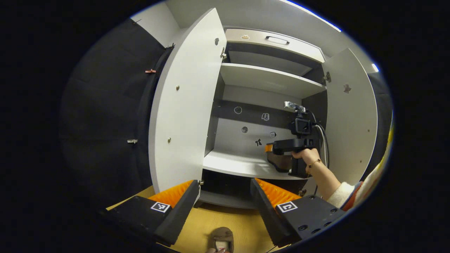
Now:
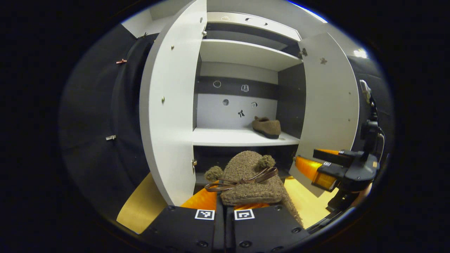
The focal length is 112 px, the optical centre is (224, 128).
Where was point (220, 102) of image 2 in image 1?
[239, 128]
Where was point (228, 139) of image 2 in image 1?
[236, 169]
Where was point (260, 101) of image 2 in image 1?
[279, 131]
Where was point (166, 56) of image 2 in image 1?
[167, 99]
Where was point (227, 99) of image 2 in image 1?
[247, 127]
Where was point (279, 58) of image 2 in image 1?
[300, 85]
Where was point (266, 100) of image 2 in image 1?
[286, 130]
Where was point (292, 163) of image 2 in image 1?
hidden
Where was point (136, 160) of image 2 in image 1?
hidden
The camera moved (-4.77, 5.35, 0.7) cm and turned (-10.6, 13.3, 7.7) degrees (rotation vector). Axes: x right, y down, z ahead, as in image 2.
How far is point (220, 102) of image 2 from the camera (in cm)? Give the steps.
In image 1: (239, 128)
Lens distortion: too large to triangulate
Estimated depth ≈ 61.8 cm
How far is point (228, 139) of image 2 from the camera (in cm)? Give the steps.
In image 1: (236, 169)
Lens distortion: too large to triangulate
Estimated depth ≈ 42.5 cm
